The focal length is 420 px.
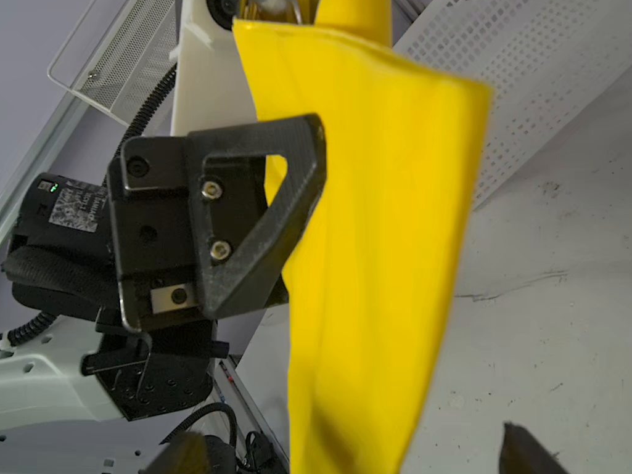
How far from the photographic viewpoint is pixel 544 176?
41.7 centimetres

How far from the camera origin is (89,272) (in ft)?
0.719

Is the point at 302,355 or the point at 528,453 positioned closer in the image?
the point at 528,453

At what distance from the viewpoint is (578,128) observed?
1.341 ft

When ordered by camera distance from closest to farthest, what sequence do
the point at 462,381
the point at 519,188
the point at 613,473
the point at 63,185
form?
the point at 63,185 < the point at 613,473 < the point at 462,381 < the point at 519,188

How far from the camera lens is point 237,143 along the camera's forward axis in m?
0.135

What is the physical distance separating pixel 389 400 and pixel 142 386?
0.238 meters

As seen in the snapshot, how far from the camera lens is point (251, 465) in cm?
56.4

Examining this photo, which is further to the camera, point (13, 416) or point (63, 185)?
point (13, 416)

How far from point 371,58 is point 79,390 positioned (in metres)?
0.285

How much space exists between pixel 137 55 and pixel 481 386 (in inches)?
23.05

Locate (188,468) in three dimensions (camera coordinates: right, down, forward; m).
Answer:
(-0.026, 0.045, 0.091)

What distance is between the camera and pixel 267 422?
60.4 cm

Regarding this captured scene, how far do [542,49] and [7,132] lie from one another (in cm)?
69.6

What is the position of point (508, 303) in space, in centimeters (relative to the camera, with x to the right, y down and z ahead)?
(18.7, 6.0, 39.3)

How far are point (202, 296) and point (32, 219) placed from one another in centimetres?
11.5

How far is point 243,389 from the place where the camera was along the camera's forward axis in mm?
687

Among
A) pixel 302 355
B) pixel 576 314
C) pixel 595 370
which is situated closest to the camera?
pixel 302 355

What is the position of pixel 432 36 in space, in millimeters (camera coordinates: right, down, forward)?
(162, -261, 551)

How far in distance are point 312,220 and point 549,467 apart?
73 millimetres

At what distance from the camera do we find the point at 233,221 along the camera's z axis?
0.498 ft

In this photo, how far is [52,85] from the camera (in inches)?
22.69

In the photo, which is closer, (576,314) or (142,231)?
(142,231)
